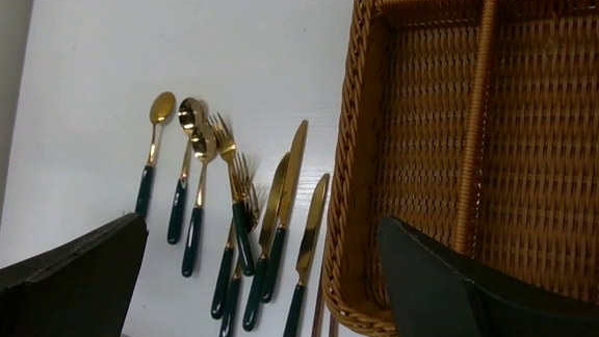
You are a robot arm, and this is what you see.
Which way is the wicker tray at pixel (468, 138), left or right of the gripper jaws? Right.
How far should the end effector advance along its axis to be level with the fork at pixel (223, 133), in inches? 10.5in.
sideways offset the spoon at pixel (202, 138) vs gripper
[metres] Left 0.082m.
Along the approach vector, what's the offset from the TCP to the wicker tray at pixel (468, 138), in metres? 0.123m.
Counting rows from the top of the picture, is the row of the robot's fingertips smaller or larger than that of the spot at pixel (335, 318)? Smaller.
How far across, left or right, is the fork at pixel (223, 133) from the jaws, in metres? Left 0.058m.
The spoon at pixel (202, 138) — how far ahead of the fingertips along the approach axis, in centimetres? 26.0cm.
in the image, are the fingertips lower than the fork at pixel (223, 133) Yes.
